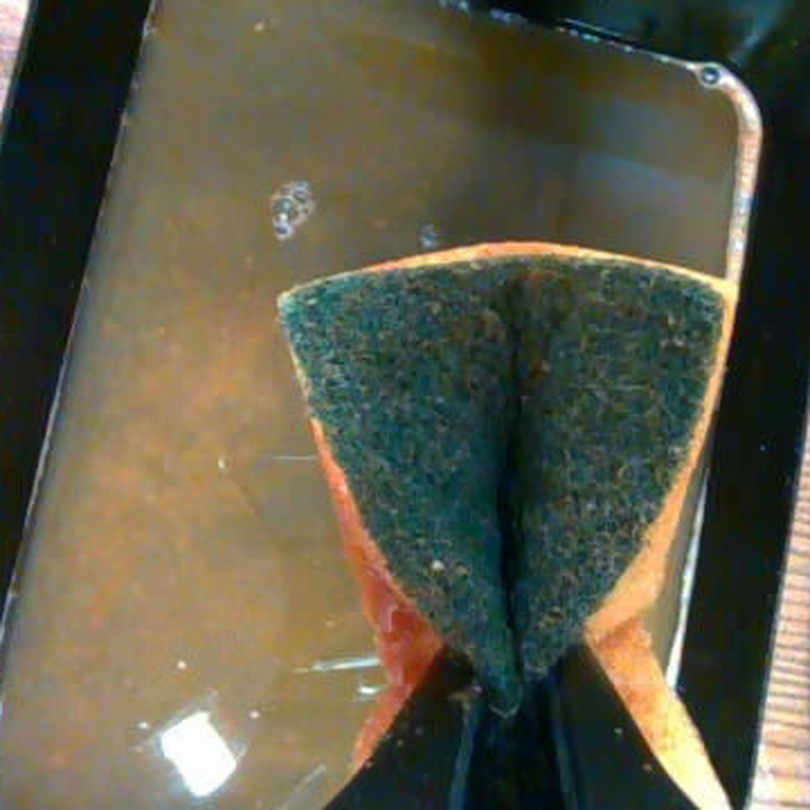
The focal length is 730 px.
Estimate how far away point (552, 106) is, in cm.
20.4
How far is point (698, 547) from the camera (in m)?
0.20
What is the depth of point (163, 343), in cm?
18.5
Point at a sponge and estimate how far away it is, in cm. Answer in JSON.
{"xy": [509, 363], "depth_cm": 9.0}
